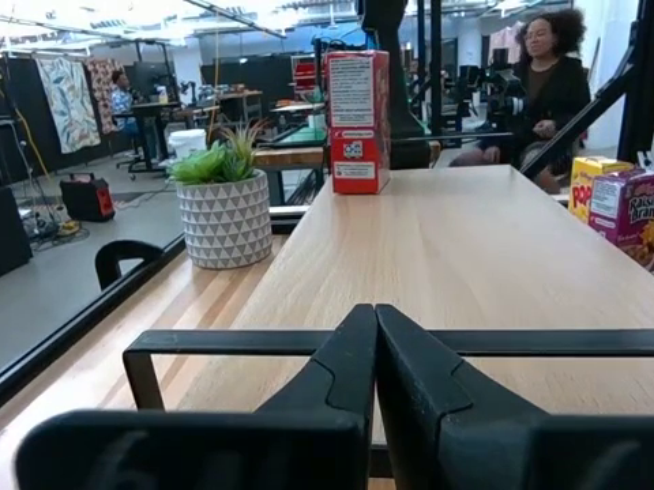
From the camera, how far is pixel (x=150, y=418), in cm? approx. 3.5 centimetres
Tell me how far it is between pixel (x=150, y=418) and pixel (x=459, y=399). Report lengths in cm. approx. 4.2 centimetres
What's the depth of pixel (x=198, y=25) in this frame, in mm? approx. 4750 millimetres
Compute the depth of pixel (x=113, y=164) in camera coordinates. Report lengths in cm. approx. 633.4 centimetres
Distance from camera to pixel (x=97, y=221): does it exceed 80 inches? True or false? true
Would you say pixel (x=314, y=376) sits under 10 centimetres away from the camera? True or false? true
